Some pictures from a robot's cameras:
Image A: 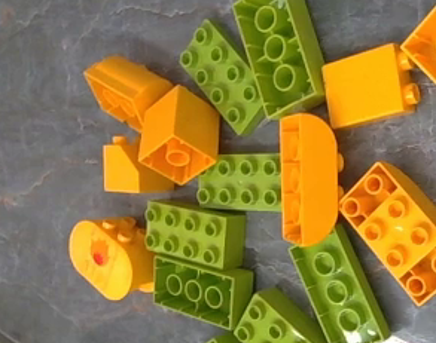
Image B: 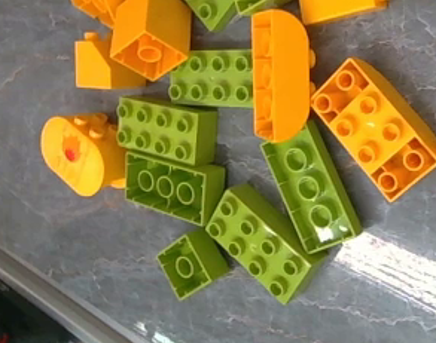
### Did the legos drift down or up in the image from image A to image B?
up

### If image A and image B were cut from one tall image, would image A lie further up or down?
up

